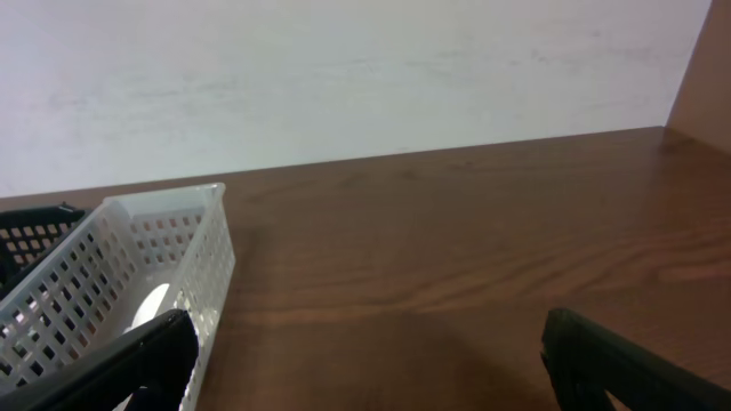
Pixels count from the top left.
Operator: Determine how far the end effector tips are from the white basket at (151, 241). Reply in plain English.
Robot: The distance from the fingertips to the white basket at (151, 241) is 36.5 cm.
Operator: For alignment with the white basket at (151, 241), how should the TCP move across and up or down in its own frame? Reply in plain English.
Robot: The alignment correction needed for the white basket at (151, 241) in the end effector's frame is 22.2 cm left and 12.5 cm down.
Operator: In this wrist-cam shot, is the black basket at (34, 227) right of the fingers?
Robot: No.
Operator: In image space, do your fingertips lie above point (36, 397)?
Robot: Yes.
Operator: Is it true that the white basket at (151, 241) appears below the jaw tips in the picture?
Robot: No.
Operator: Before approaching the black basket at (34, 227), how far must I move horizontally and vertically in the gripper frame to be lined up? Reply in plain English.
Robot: The in-plane displacement from the gripper axis to the black basket at (34, 227) amounts to 32.5 cm left and 10.1 cm down.
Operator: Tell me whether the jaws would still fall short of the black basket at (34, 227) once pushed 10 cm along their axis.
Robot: Yes.
